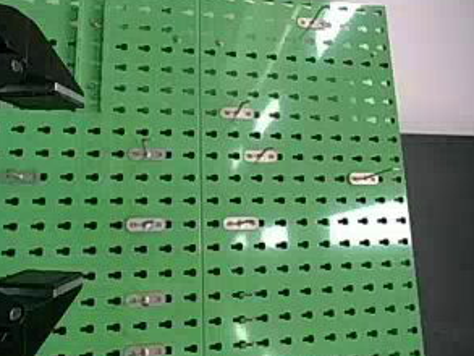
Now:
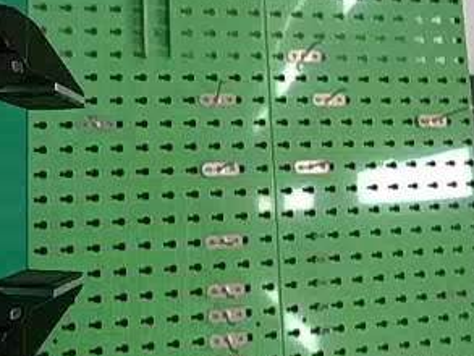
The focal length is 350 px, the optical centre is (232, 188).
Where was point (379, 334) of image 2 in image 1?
out of view
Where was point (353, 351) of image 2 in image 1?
out of view
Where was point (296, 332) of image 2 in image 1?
out of view
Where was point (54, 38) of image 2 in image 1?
out of view
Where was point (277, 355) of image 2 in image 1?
out of view
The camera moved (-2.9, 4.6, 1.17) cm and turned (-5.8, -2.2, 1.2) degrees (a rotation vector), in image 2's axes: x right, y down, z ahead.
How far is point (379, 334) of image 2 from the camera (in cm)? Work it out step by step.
In image 1: out of view, so can't triangulate
Estimated depth ≈ 83.8 cm
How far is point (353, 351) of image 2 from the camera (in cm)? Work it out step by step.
In image 1: out of view, so can't triangulate
Estimated depth ≈ 82.7 cm
